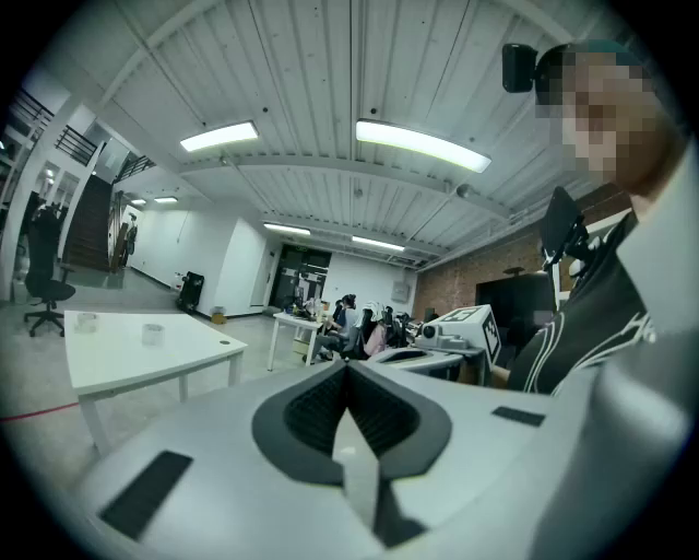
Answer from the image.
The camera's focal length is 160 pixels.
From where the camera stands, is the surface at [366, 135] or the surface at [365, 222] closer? The surface at [366, 135].
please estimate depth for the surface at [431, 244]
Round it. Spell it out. Three hundred twenty-one centimetres.
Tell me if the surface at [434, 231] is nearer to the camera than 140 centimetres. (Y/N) N.
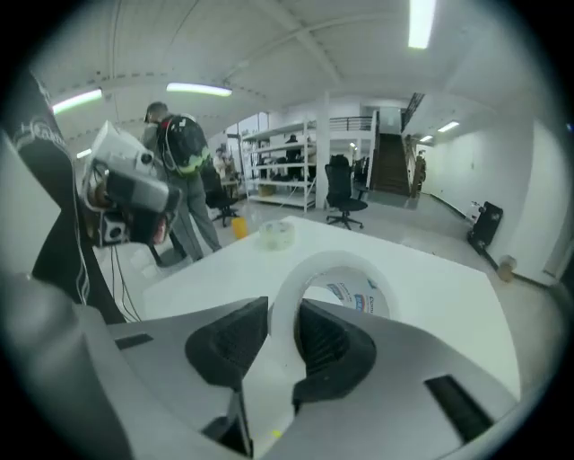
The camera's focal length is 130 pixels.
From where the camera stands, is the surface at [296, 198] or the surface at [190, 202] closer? The surface at [190, 202].
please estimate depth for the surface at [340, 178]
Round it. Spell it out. One hundred eighty-one centimetres.
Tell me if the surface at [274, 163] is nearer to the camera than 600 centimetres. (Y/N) Y.
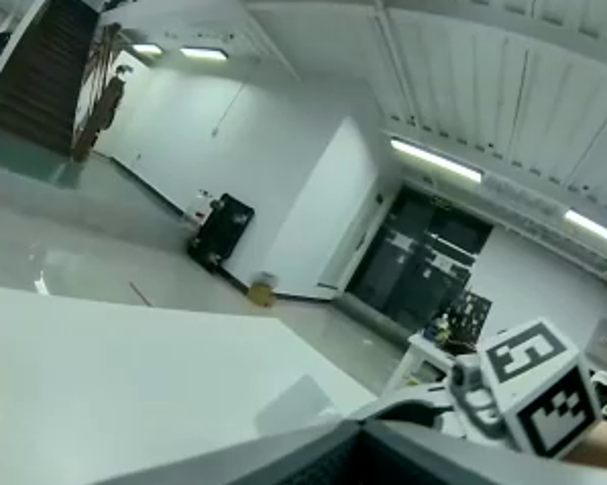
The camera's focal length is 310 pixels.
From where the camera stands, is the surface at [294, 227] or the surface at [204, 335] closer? The surface at [204, 335].
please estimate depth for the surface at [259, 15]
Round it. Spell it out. Two hundred sixty centimetres.
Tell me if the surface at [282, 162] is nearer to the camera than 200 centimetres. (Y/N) N.
